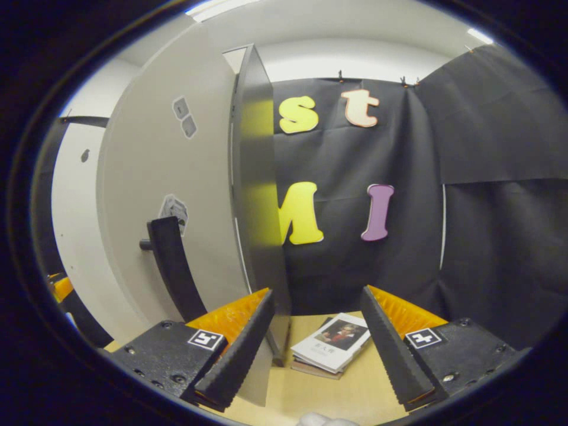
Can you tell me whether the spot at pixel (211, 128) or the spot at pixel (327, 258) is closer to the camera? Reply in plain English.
That's the spot at pixel (211, 128).

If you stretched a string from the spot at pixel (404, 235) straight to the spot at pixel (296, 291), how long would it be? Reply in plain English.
I'd say 24.2 inches.

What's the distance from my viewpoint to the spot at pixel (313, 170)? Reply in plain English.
33.0 inches from the camera.

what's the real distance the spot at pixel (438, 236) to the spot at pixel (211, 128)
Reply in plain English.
The distance is about 39.2 inches.

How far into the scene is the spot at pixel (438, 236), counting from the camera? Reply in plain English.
It's about 27.0 inches away.

